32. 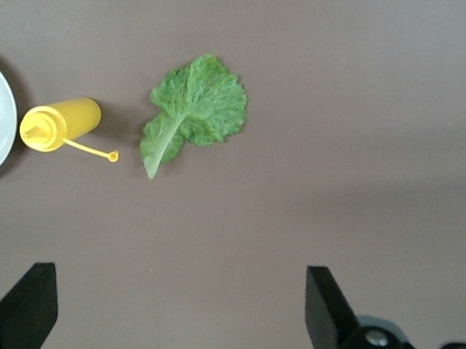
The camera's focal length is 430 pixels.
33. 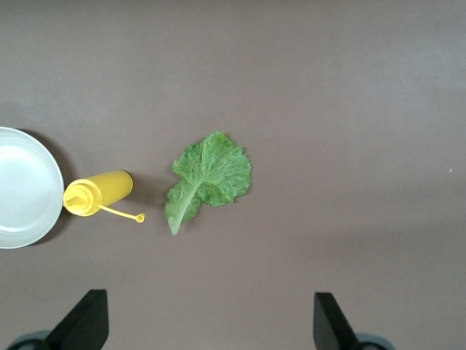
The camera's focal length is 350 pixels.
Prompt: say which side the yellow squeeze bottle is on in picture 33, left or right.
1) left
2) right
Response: 1)

